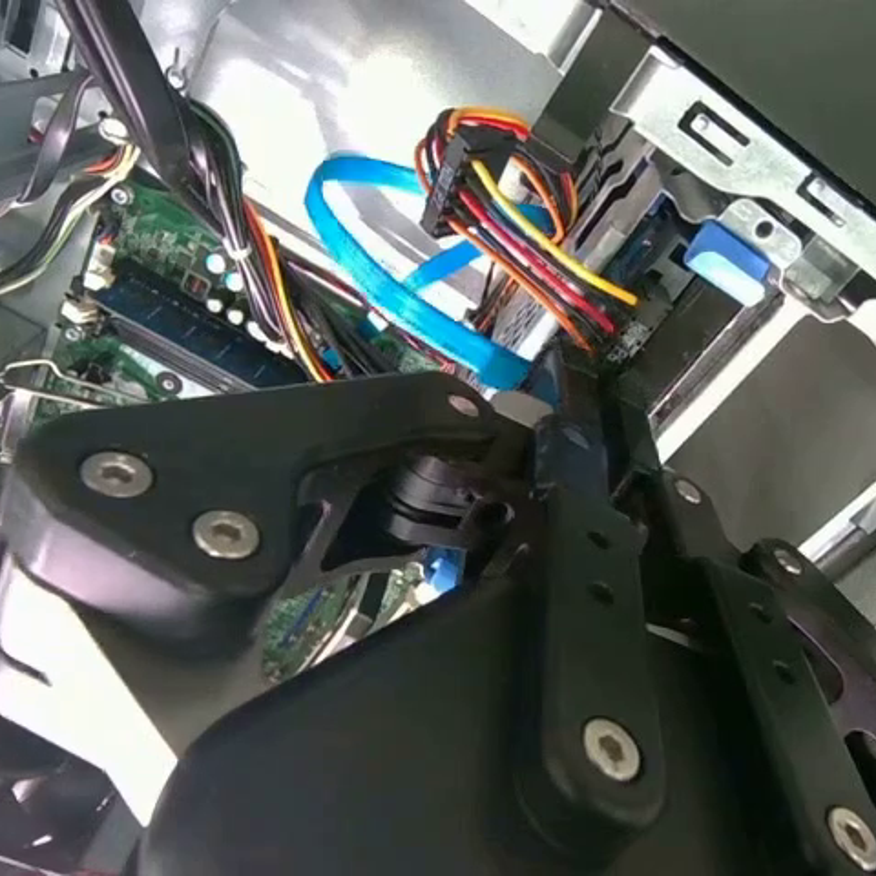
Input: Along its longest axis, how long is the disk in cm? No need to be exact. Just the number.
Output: 2
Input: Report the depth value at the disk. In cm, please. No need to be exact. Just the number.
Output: 14
